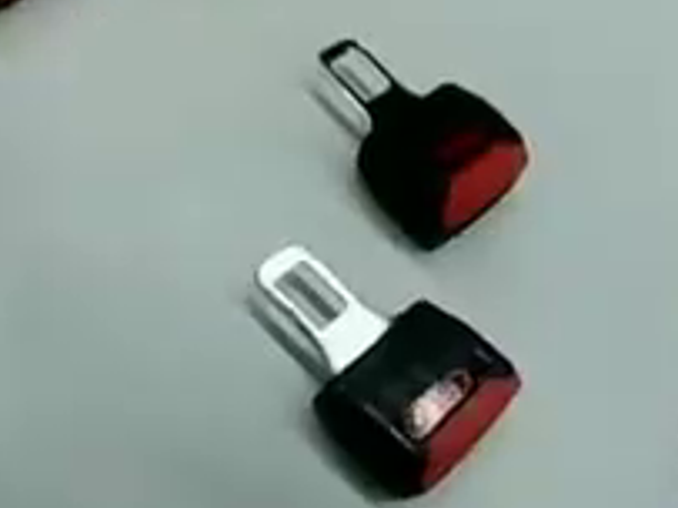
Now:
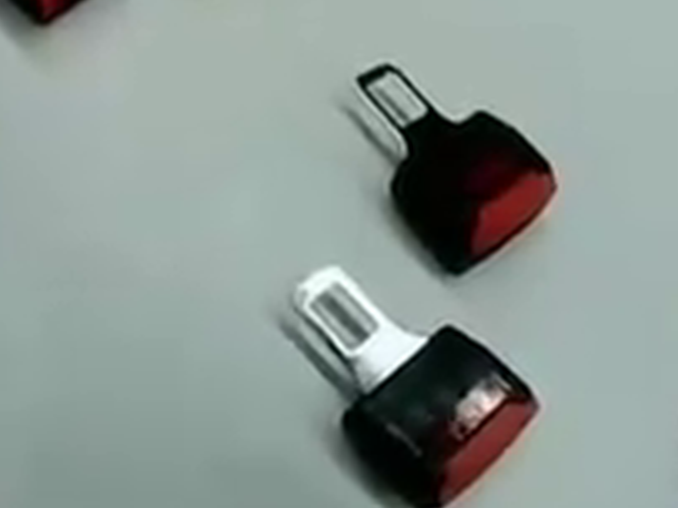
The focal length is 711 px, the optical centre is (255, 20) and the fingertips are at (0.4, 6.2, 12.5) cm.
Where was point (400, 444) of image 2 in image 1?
[378, 427]
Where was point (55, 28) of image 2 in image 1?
[12, 12]
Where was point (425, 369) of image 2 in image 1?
[400, 347]
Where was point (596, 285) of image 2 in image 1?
[573, 260]
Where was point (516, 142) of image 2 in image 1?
[485, 112]
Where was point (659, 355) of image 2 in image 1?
[643, 331]
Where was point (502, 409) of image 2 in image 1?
[483, 386]
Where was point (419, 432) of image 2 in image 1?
[396, 414]
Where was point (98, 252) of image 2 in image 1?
[58, 235]
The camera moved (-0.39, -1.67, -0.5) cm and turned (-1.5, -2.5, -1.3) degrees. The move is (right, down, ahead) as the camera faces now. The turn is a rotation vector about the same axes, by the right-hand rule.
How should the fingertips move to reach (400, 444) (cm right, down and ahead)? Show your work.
In image 1: (378, 427)
Lens distortion: too large to triangulate
Estimated depth ≈ 18.9 cm
Right of the camera ≈ 4.5 cm
Down from the camera ≈ 13.2 cm
From the fingertips = (right, down, depth) − fingertips = (4.5, 13.2, 18.9) − (0.4, 6.2, 12.5) = (4.1, 7.0, 6.4) cm
Is that point where the fingertips would close? no
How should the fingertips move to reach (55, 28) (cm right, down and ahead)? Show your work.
In image 1: (12, 12)
Lens distortion: small
Corrected for the turn = (12, 12) rotated by (1.5, 2.5, 1.3) degrees = (46, -11)
Disparity in y = -11 − 28 = -39 px
Pixels from centre = -11 − 20 = -31 px
Depth = (focal length × move down − pixels from centre × move ahead) ÷ disparity = (711 × (-1.67) − (-31) × (-0.5)) ÷ (-39) = (-1187.37 − 15.5) ÷ (-39) = -1202.87 ÷ (-39) = 30.8 cm
Right of the camera ≈ -8.9 cm
Down from the camera ≈ 0.4 cm
From the fingertips = (right, down, depth) − fingertips = (-8.9, 0.4, 30.8) − (0.4, 6.2, 12.5) = (-9.3, -5.8, 18.3) cm
Is that point where the fingertips would close? no
